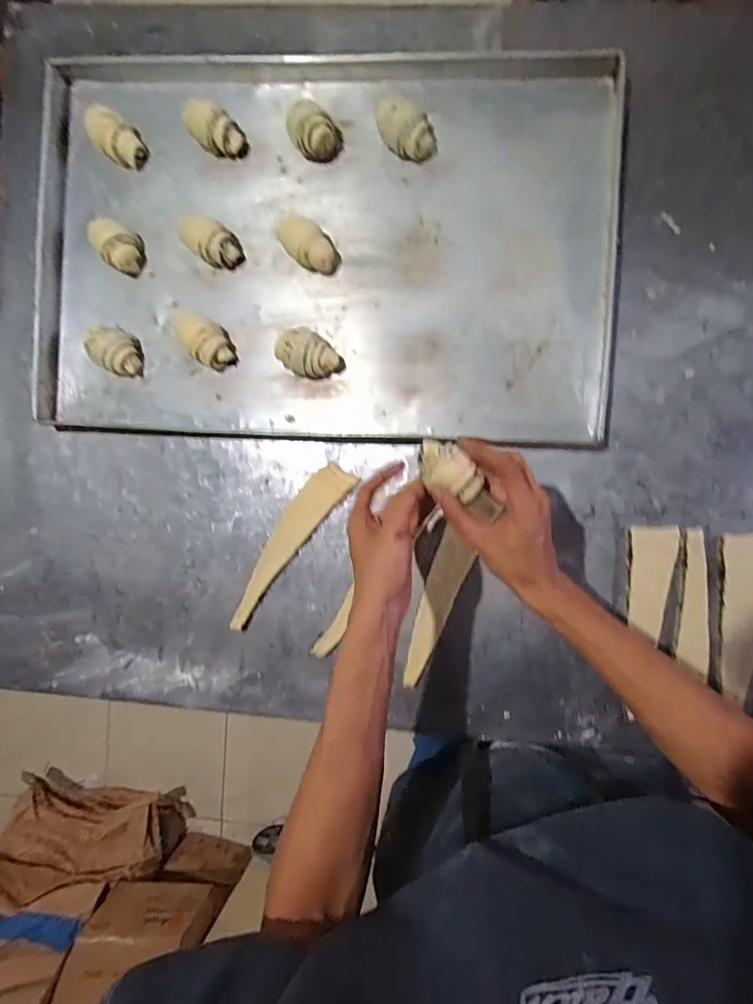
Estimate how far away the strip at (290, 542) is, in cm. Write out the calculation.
Edges: (350, 474), (229, 626)
Real span ≈ 24.2 cm
Apparent span = sqrt((350 - 229)^2 + (626 - 474)^2) = 194 px
Focal length ≈ 460 px
Depth = focal length * real span / apparent span = 460 * 24.2 / 194 = 57.4 cm
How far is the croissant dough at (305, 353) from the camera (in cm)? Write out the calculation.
Edges: (282, 333), (337, 374)
Real span ≈ 8.3 cm
Apparent span = sqrt((337 - 282)^2 + (374 - 333)^2) = 69 px
Depth = focal length * real span / apparent span = 460 * 8.3 / 69 = 55.3 cm
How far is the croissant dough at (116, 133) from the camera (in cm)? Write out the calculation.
Edges: (83, 111), (146, 163)
Real span ≈ 10.3 cm
Apparent span = sqrt((146 - 83)^2 + (163 - 111)^2) = 82 px
Depth = focal length * real span / apparent span = 460 * 10.3 / 82 = 57.8 cm
